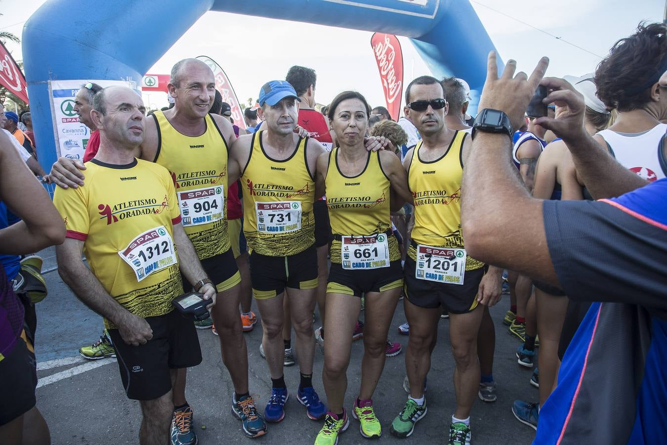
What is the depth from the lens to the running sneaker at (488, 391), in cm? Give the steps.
Edge pixels: (487, 382), (487, 402)
Physical span across the view ≈ 15.6 cm
Apparent span = 402 - 382 = 20 px
Focal length ≈ 390 px
Depth = focal length × physical span / apparent span = 390 × 15.6 / 20 = 304.2 cm
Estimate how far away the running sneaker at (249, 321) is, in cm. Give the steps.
Edge pixels: (249, 312), (249, 331)
Physical span across the view ≈ 21.4 cm
Apparent span = 331 - 312 = 19 px
Depth = focal length × physical span / apparent span = 390 × 21.4 / 19 = 439.3 cm
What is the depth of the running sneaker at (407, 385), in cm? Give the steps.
Edge pixels: (402, 384), (426, 384)
Physical span across the view ≈ 19.8 cm
Apparent span = 426 - 402 = 24 px
Depth = focal length × physical span / apparent span = 390 × 19.8 / 24 = 321.8 cm
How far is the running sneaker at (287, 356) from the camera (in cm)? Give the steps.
Edge pixels: (259, 352), (294, 358)
Physical span across the view ≈ 32.9 cm
Apparent span = √((294 - 259)² + (358 - 352)²) = 36 px
Depth = focal length × physical span / apparent span = 390 × 32.9 / 36 = 356.4 cm
